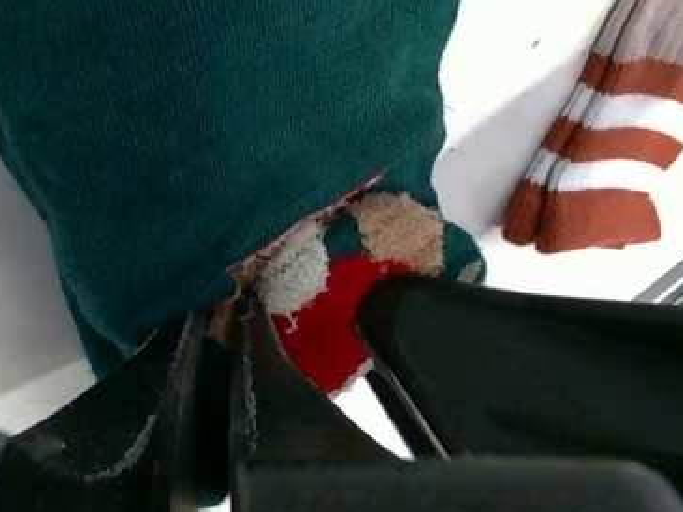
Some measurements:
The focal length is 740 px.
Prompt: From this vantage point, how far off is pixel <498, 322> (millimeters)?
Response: 143 millimeters

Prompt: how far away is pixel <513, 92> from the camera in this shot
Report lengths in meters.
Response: 0.183 meters

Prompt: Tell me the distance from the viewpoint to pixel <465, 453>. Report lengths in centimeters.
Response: 13.1 centimeters

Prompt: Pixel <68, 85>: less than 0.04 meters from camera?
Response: No

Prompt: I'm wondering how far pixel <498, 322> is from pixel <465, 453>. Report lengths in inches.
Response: 1.0 inches

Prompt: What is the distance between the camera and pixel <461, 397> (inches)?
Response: 5.4 inches

